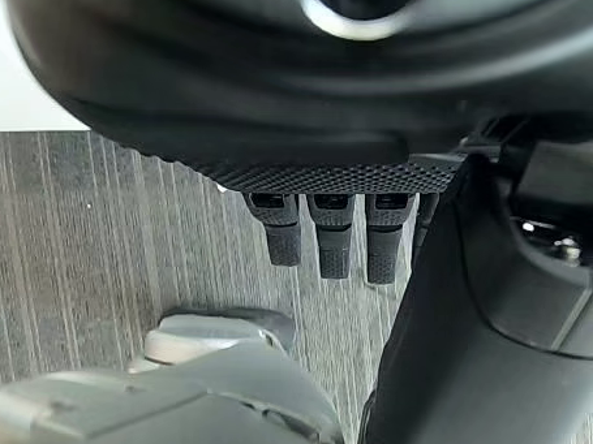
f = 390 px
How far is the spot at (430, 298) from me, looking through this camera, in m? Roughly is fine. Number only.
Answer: 0.06
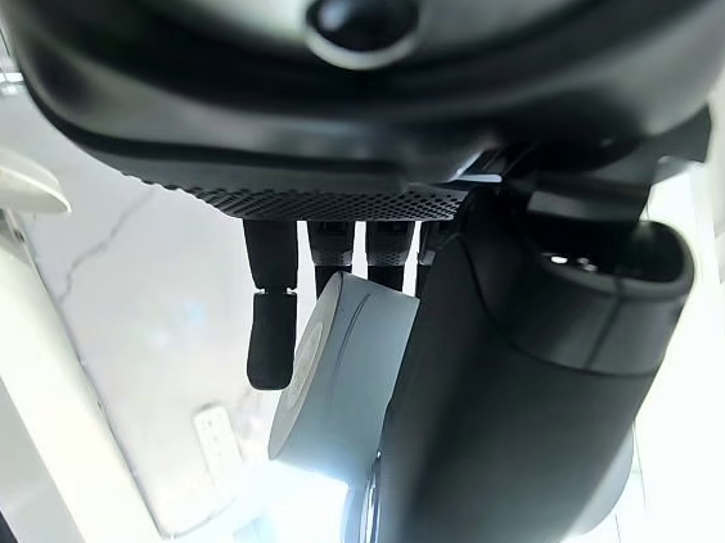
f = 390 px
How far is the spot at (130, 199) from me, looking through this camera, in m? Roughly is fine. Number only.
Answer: 0.79
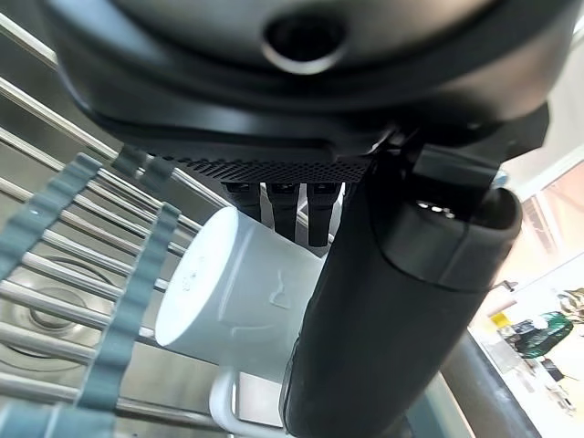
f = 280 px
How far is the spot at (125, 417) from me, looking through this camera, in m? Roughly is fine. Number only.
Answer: 0.14
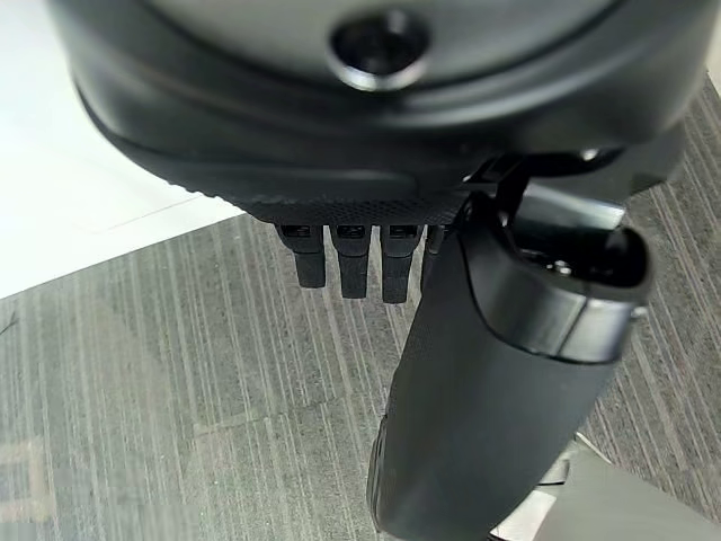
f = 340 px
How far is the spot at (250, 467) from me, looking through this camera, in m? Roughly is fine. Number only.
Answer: 0.55
